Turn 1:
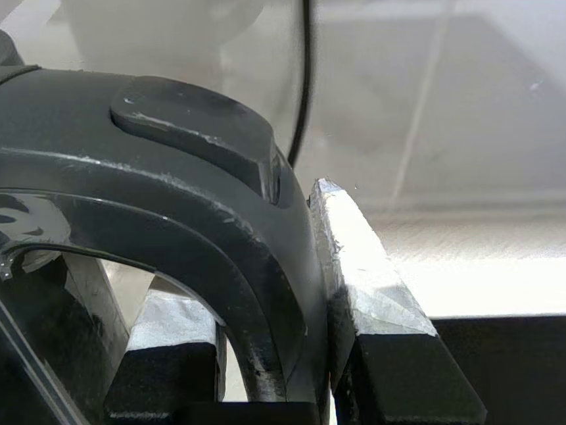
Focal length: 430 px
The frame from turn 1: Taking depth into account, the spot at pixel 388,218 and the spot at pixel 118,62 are 0.232 metres apart.
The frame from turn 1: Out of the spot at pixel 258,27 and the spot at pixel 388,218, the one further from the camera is the spot at pixel 388,218.
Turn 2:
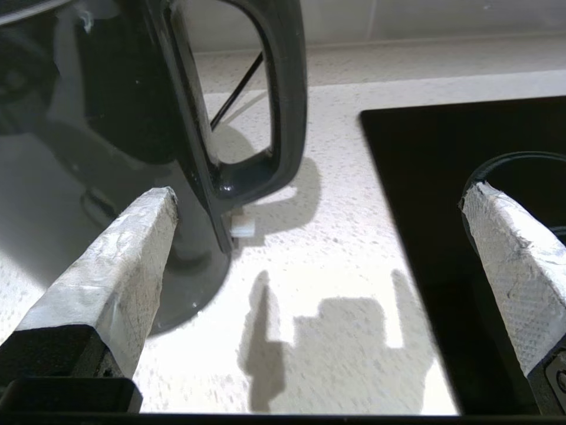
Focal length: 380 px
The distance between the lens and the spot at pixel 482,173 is 0.374 metres.
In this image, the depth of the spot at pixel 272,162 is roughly 0.225 metres.
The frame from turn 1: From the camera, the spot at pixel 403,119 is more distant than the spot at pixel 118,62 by 0.047 metres.
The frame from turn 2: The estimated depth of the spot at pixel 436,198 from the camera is 0.357 metres.
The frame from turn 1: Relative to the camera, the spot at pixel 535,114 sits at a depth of 0.301 metres.
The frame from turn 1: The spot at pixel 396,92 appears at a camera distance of 0.280 metres.
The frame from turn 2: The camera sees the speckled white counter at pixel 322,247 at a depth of 0.332 metres.
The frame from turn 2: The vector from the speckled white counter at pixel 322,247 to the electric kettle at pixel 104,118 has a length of 0.221 metres.
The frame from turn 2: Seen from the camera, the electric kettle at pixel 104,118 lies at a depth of 0.147 metres.
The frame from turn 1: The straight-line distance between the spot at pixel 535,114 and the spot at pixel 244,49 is 0.195 metres.
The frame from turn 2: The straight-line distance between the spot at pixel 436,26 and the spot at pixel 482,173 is 0.184 metres.
